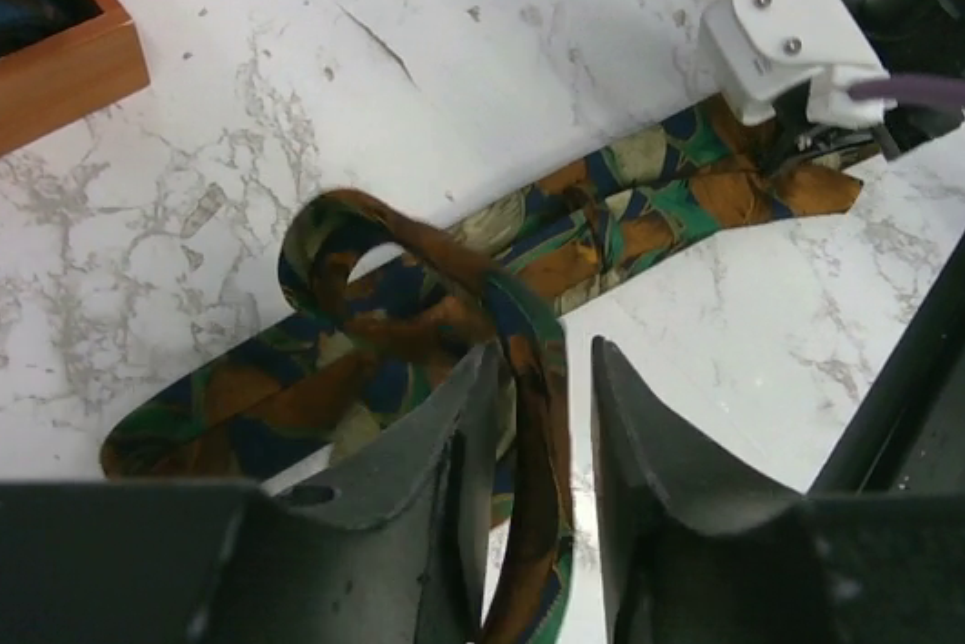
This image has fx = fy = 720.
[request] Along the tool's pointing axis, how far past the tip is the wooden tray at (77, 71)?
[reply] Close to 5.6 inches.
[request] What's the sideways correction so the jaws line up with the wooden tray?
[reply] It comes to 6.8 inches to the left.
